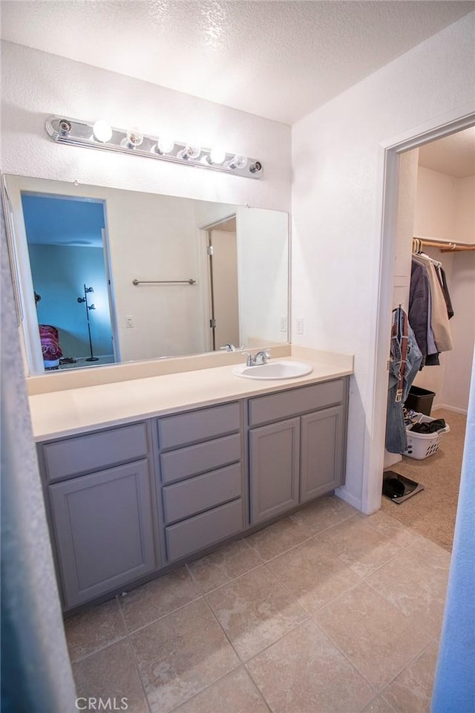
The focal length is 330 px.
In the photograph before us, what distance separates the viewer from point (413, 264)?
2486mm

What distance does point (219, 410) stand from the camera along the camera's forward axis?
1.54 metres

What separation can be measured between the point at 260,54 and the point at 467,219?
275cm

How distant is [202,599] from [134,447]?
2.45 feet

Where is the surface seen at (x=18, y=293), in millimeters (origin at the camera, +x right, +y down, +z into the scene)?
(-979, -280, 1482)

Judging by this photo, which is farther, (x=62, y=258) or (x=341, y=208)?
(x=341, y=208)

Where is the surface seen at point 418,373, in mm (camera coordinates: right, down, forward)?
(1808, 174, 3311)

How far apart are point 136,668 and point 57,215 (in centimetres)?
193

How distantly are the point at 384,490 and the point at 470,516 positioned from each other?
1742 millimetres

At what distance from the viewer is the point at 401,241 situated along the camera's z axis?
2203mm

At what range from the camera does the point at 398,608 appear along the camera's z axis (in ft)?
4.57

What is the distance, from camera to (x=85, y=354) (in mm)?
1733

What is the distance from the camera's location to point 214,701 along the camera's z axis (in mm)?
1090

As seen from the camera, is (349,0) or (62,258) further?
(62,258)

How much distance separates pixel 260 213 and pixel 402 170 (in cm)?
92

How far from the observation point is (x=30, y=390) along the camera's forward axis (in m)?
1.59

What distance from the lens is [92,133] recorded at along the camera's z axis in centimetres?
157

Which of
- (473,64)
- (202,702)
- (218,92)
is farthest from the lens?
(218,92)

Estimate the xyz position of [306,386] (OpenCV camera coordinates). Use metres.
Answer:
(0.37, 0.16, 1.81)

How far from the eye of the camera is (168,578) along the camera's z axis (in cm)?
157

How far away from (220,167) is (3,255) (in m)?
1.87

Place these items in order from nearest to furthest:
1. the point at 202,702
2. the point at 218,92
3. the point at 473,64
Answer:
1. the point at 202,702
2. the point at 473,64
3. the point at 218,92

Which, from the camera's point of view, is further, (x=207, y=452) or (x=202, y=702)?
(x=207, y=452)
